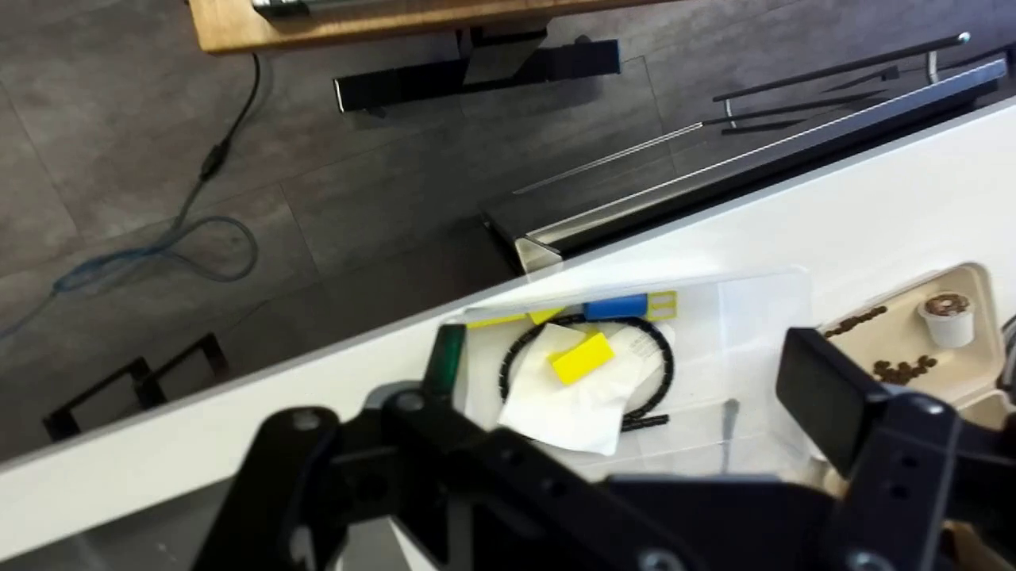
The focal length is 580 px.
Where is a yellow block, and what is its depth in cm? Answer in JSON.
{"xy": [584, 358], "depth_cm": 58.7}
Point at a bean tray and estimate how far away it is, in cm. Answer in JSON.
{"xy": [888, 339], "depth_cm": 66.2}
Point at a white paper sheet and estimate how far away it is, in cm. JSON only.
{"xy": [567, 405], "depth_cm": 61.1}
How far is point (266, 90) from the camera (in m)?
1.343
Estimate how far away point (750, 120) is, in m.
1.421
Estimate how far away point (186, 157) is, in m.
1.357
